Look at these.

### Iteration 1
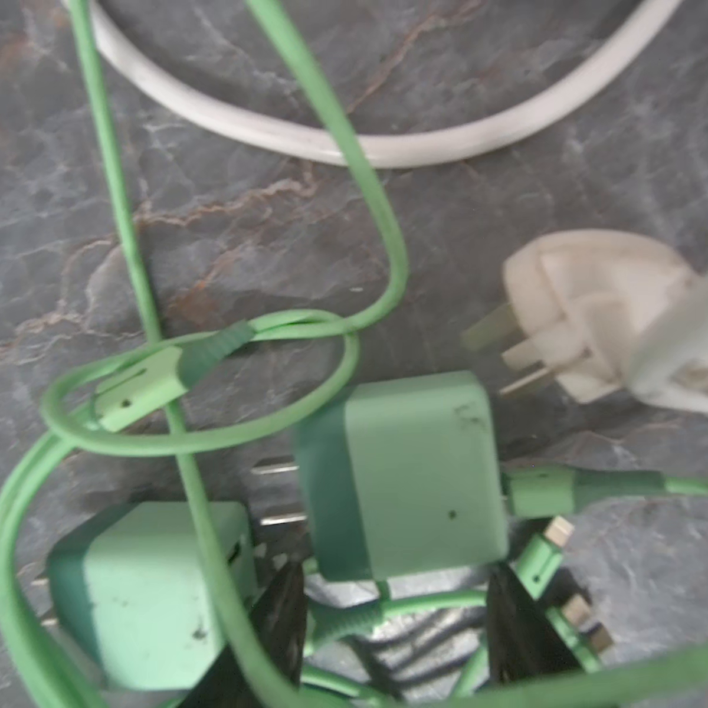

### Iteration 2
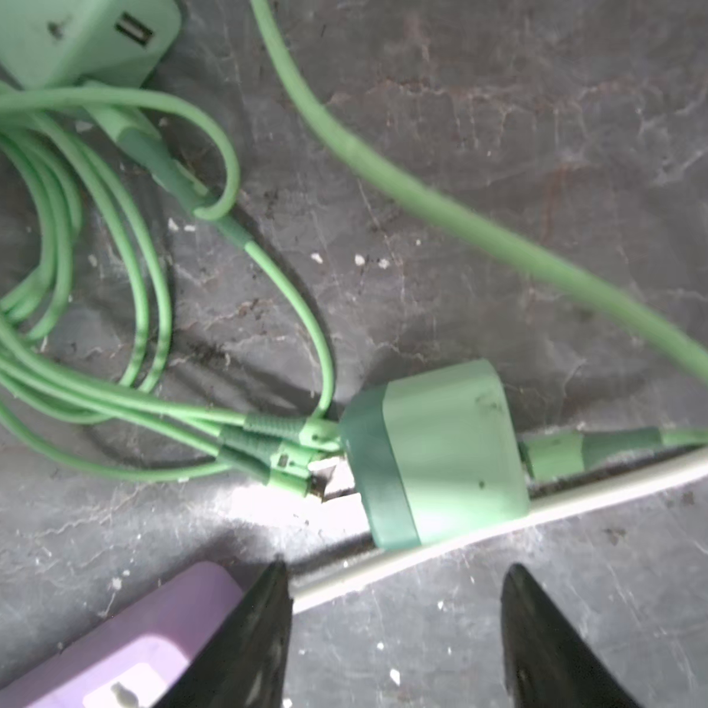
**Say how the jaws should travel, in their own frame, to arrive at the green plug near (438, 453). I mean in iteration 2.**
right 0.5 in, up 0.7 in and forward 0.9 in

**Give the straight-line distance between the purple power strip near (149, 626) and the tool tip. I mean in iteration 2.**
around 3.8 in

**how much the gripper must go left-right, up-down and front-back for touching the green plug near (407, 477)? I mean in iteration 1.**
right 0.1 in, up 0.9 in and forward 0.3 in

